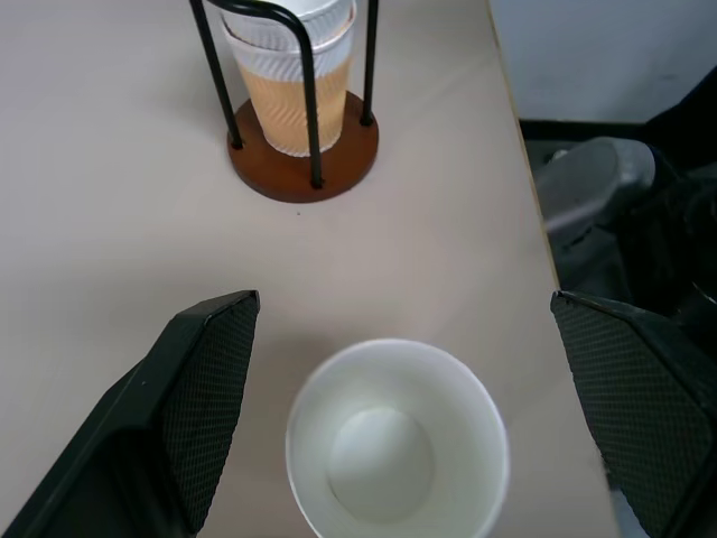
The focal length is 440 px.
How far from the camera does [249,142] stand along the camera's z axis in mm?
290

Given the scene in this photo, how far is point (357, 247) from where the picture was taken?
27.3 cm

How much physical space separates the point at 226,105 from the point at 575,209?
0.367m

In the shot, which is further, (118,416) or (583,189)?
(583,189)

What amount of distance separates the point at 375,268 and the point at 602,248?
336mm

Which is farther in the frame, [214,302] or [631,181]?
[631,181]

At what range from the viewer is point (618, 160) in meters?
0.425

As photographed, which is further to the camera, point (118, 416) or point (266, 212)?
point (266, 212)

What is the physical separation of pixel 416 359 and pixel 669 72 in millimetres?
1206

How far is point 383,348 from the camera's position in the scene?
6.58 inches

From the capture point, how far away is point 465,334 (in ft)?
0.823

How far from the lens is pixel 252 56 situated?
216 mm

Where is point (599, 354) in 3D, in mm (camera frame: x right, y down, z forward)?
(47, 16, 85)

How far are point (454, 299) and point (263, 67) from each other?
0.534ft

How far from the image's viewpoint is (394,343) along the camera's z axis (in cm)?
16.5

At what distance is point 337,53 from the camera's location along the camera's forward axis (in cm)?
21.6

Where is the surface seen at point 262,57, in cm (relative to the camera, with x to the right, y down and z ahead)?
(-4.7, -10.4, 21.4)
